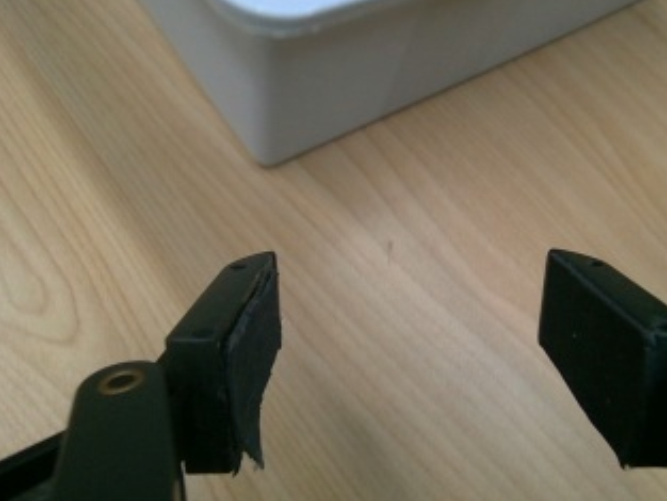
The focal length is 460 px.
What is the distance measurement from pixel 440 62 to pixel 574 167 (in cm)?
8.4

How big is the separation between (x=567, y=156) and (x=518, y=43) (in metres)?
0.060

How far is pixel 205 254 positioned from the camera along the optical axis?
167 mm

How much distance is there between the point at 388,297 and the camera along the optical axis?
17.1 centimetres

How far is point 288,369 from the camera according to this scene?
156 millimetres

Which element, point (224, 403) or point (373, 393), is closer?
point (224, 403)

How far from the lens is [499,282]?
0.181 meters

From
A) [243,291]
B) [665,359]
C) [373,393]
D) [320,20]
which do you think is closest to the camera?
[665,359]

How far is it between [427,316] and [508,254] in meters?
0.047

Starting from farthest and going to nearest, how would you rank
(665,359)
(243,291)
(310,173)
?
(310,173), (243,291), (665,359)

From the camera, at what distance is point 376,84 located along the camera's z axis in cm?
17.1

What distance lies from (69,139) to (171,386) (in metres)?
0.142

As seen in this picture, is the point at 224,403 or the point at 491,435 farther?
the point at 491,435

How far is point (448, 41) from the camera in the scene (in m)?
0.174

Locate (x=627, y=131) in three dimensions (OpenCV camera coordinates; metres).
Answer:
(0.152, -0.062, 0.226)

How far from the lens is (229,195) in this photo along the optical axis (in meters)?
0.177

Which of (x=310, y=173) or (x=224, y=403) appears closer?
(x=224, y=403)

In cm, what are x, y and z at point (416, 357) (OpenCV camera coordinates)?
(3.0, 3.8, 16.5)

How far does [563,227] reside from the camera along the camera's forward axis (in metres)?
0.196

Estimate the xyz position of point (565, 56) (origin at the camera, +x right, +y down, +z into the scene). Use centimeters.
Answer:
(12.6, -10.5, 23.9)

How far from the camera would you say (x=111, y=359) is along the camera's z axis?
14.9cm

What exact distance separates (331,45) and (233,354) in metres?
0.100

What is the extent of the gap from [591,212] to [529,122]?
0.052 m
